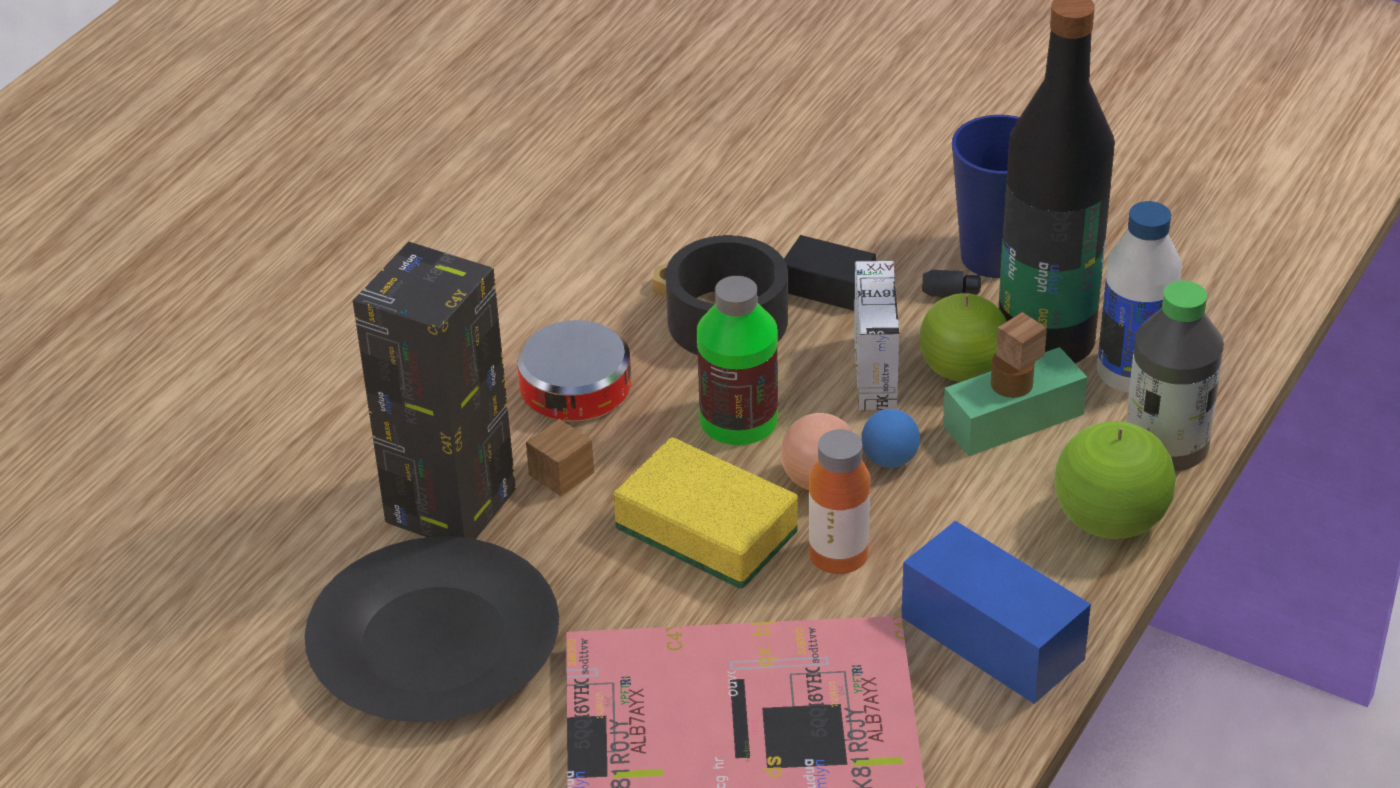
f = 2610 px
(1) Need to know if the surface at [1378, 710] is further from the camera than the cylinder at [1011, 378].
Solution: Yes.
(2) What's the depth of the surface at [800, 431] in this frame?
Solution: 6.1 feet.
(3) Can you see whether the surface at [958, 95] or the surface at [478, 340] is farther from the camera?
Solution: The surface at [958, 95].
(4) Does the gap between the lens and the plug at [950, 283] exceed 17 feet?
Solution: No.
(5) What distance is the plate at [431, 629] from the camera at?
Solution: 5.9 feet.
